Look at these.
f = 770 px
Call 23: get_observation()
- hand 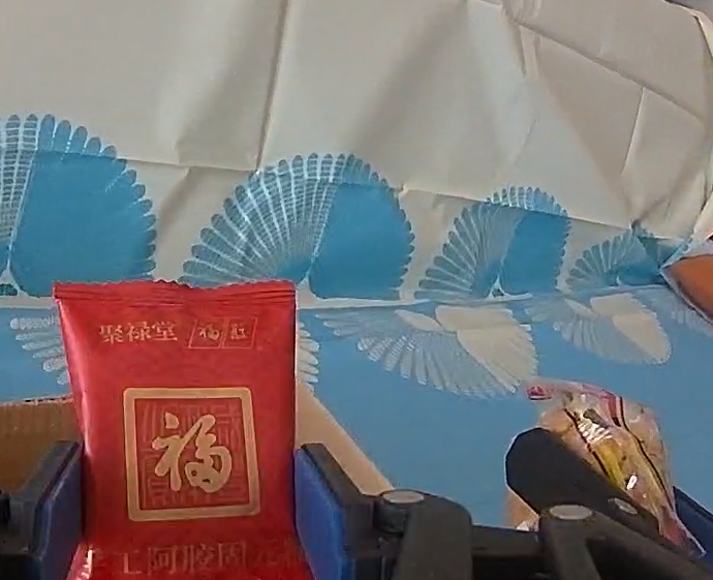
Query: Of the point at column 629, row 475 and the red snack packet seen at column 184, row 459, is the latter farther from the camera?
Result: nope
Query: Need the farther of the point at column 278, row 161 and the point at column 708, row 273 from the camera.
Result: the point at column 708, row 273
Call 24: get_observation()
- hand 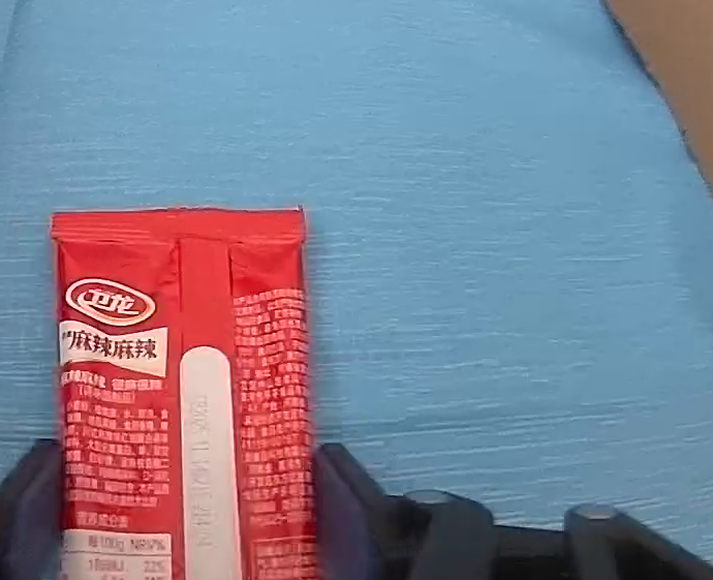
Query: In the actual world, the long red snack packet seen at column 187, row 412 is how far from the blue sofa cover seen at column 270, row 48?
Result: 0.145 m
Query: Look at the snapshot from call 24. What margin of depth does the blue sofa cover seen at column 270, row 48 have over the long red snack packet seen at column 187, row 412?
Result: 0.098 m
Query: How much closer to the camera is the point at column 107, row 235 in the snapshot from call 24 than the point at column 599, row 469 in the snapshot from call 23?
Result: 0.029 m
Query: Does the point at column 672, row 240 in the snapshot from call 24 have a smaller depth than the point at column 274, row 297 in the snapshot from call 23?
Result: nope
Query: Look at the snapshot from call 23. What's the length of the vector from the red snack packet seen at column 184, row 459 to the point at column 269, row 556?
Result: 0.026 m
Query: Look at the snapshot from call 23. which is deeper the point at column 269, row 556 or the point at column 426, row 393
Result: the point at column 426, row 393
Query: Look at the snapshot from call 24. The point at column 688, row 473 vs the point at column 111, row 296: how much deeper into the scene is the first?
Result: 0.034 m
